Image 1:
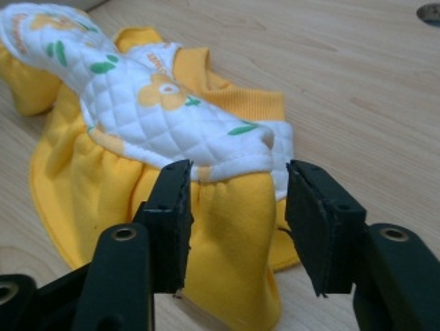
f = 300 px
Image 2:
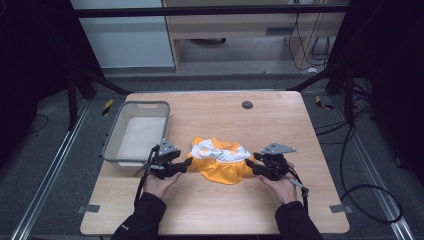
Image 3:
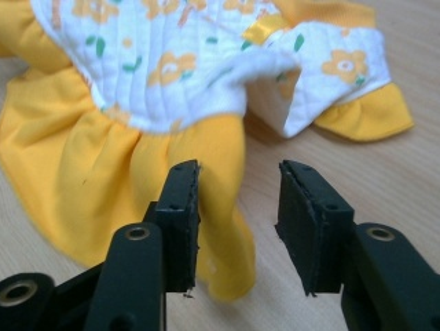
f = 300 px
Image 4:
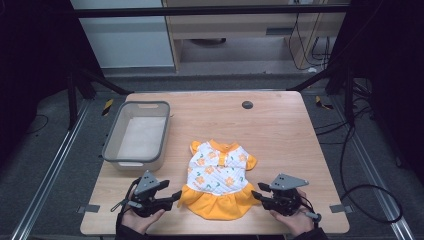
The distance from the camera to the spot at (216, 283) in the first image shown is 11.2 cm.
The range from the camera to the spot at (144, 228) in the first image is 6.9 cm.
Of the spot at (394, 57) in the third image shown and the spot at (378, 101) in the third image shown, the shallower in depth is the spot at (378, 101) in the third image shown.
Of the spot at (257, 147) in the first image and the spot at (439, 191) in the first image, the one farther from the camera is the spot at (439, 191) in the first image.
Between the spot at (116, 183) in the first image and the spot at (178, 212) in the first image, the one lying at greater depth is the spot at (116, 183) in the first image.
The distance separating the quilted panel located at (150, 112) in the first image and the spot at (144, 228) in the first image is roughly 7.2 cm.
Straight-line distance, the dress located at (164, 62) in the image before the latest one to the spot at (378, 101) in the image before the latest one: 13.8 cm.
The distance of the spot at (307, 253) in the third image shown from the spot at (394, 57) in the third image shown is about 21.8 cm.
